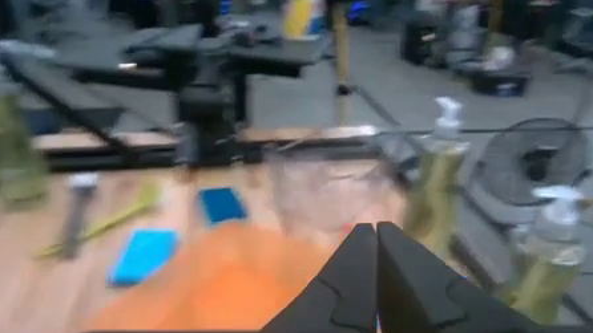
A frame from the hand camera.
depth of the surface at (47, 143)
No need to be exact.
I'd estimate 36 inches.
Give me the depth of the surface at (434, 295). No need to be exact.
It's about 3 inches away.
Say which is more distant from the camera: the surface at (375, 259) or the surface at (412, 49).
The more distant is the surface at (412, 49).
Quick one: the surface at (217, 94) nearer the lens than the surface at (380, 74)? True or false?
true
